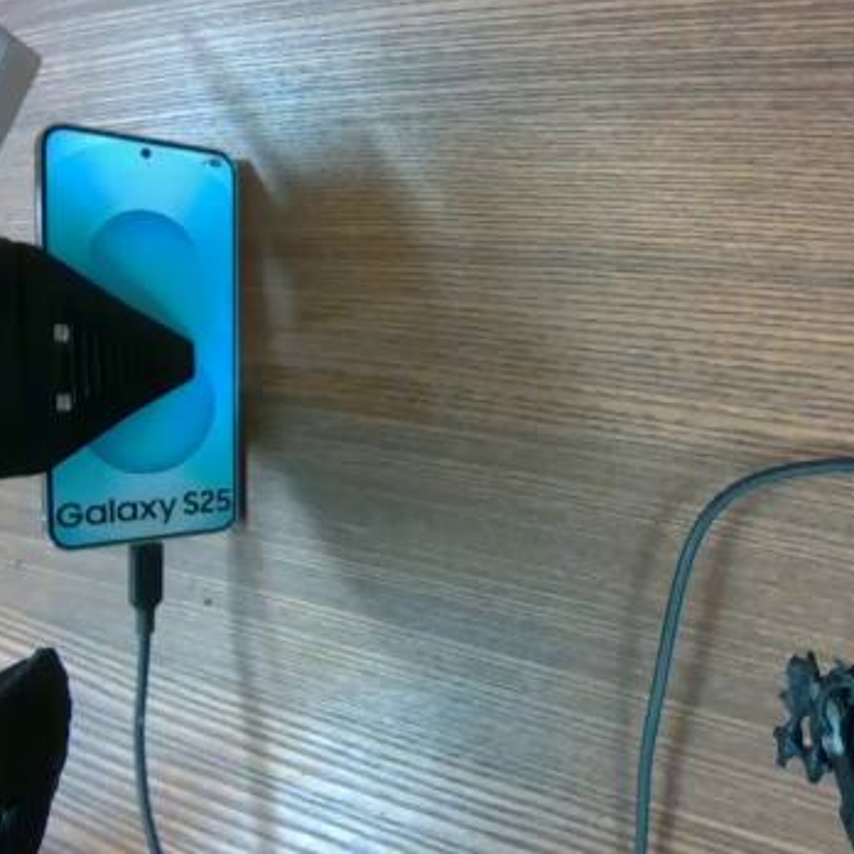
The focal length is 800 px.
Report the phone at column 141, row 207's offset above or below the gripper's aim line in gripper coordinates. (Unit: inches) The up/down offset of the phone at column 141, row 207 from the tool axis, in gripper coordinates, is 0.9in up.
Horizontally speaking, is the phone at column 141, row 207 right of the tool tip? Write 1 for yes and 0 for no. 0
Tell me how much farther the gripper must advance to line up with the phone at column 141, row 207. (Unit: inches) The phone at column 141, row 207 lies ahead of the gripper tips, along the gripper axis, by 7.9in.
